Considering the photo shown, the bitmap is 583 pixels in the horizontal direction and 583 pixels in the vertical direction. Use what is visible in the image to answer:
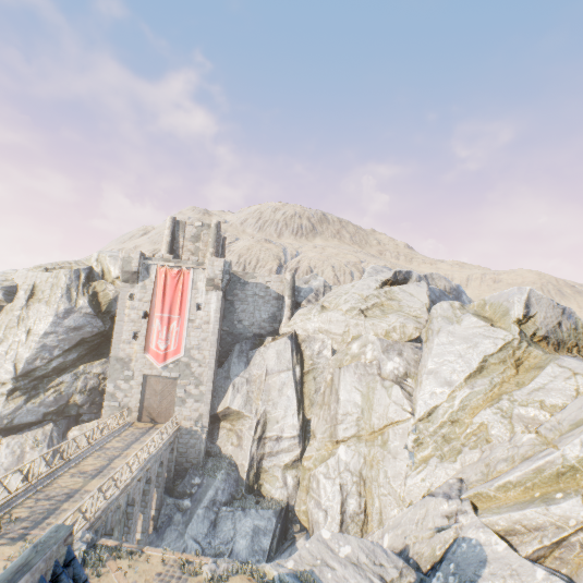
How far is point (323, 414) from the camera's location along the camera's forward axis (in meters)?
26.9

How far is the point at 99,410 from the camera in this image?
100 ft

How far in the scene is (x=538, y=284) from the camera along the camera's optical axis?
218 ft

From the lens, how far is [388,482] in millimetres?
19824

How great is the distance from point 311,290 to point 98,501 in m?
25.4

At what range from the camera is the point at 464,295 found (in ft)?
140

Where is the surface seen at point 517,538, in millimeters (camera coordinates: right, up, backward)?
(7706, -8493, -12413)

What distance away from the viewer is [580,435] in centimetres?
1307

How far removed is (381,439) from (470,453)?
5005 millimetres

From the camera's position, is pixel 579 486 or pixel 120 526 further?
pixel 120 526

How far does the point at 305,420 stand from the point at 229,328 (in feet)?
37.4

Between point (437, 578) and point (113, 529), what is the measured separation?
14.6 meters

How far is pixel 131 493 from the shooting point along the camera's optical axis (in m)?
18.7

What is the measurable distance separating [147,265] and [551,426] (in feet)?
97.7

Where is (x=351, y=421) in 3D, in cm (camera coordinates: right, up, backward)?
(396, -870, -2367)

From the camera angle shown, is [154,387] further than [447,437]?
Yes

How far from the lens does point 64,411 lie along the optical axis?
29790 mm

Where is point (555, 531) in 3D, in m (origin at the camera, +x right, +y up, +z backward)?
(8.51, -7.77, -11.77)

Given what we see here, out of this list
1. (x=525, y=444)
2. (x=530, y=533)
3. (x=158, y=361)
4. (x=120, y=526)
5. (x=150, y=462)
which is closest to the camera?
(x=530, y=533)

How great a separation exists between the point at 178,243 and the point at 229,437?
20.1 meters

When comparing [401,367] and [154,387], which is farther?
[154,387]

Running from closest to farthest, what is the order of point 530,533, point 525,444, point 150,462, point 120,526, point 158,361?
point 530,533
point 525,444
point 120,526
point 150,462
point 158,361

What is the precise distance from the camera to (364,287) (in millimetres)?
33744
